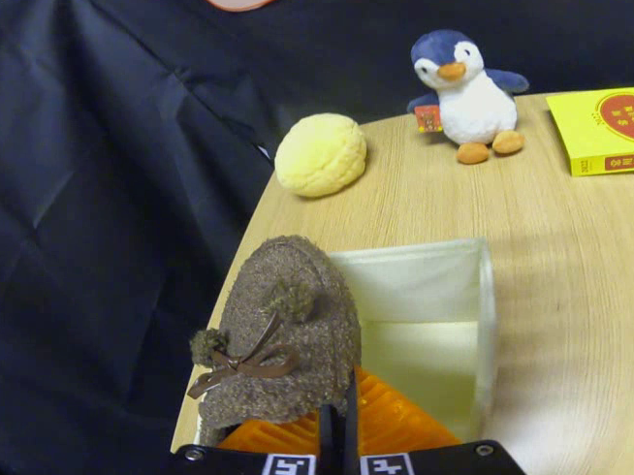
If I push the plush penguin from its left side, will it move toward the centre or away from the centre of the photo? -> away from the centre
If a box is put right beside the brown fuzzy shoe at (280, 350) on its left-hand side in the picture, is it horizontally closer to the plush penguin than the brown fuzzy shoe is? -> no
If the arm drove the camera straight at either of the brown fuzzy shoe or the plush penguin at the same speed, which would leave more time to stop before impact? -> the plush penguin
